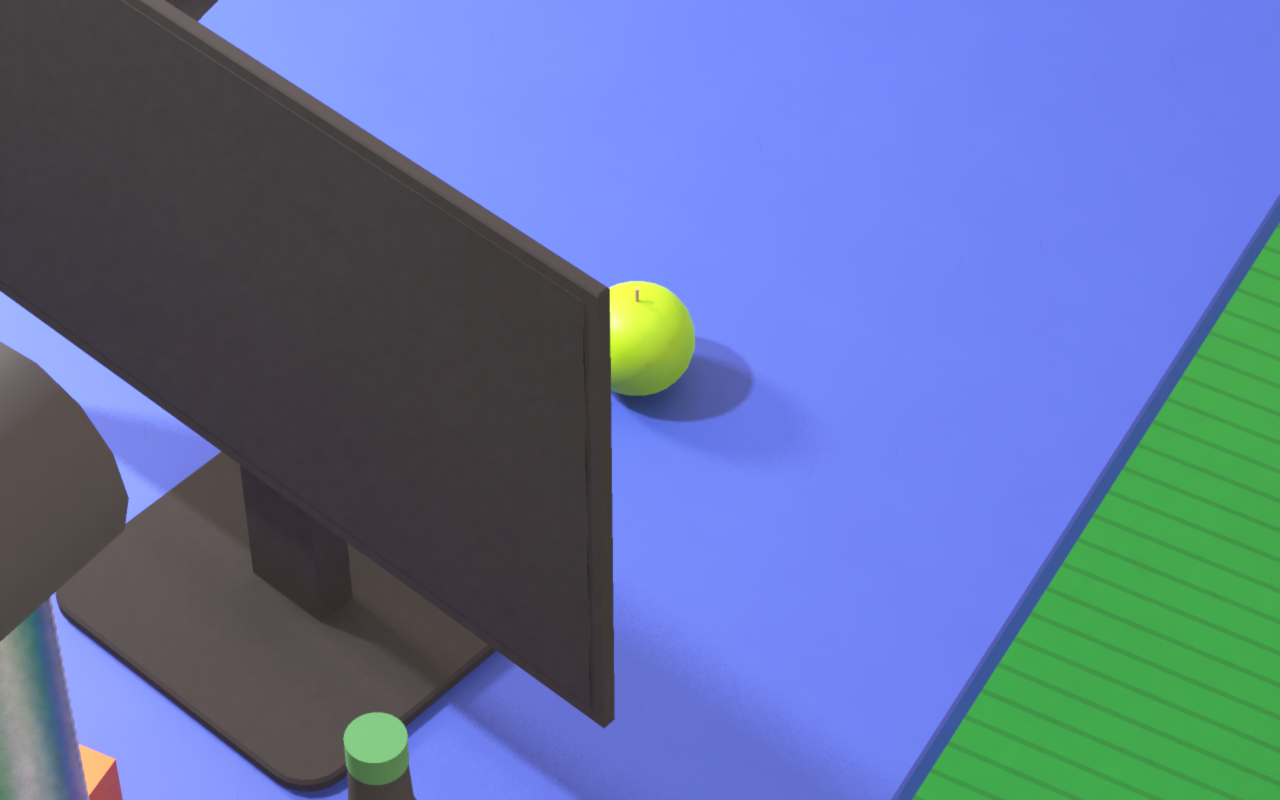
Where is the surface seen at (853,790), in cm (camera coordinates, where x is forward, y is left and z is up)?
(196.6, -11.6, -21.2)

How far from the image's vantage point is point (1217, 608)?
10.463ft

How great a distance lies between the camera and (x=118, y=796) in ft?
6.379

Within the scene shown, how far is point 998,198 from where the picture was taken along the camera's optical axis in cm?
228.0

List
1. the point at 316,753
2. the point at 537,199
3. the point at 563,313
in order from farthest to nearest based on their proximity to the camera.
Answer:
the point at 537,199
the point at 316,753
the point at 563,313

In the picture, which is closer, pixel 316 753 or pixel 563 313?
pixel 563 313

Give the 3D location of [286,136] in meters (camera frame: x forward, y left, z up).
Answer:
(1.729, 0.169, 0.126)

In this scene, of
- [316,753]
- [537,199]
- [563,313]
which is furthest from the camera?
[537,199]

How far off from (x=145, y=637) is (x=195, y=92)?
1.273ft

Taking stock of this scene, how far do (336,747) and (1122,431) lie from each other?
20.14 inches

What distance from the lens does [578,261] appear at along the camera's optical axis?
224.3cm

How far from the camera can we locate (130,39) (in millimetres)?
1783

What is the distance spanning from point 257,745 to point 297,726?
25 millimetres

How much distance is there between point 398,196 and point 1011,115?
2.427 ft

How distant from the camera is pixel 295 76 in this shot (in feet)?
7.740

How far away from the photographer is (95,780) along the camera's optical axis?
1.915 meters

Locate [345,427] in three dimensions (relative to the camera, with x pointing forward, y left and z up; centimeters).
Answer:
(185.6, 15.1, -1.4)

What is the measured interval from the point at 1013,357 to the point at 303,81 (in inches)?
20.03

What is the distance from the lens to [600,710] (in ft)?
6.028

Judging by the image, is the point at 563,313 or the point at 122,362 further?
the point at 122,362

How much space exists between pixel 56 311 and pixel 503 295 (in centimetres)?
43.7

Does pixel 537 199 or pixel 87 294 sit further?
pixel 537 199

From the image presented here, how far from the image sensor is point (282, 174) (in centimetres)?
175.3
